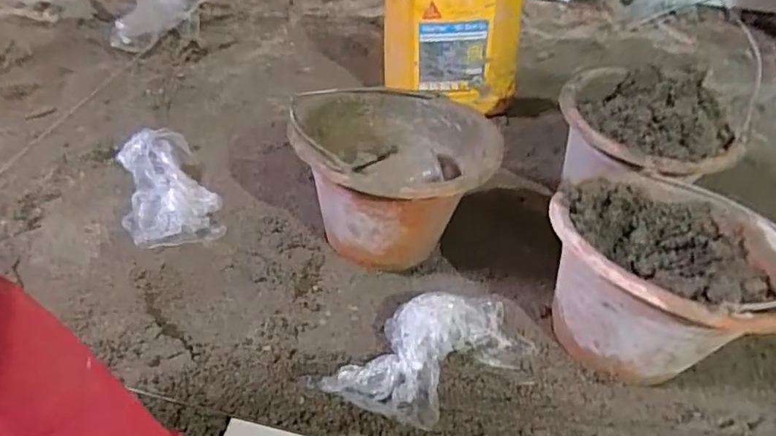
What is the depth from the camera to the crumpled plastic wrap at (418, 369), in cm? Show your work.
Edges: (356, 405), (513, 304)
Real size across the line of sight ~ 20.8 cm
Apparent size = sqrt((513 - 356)**2 + (405 - 304)**2) = 187 px
Focal length ~ 550 px
Depth = focal length * real size / apparent size = 550 * 20.8 / 187 = 61.2 cm
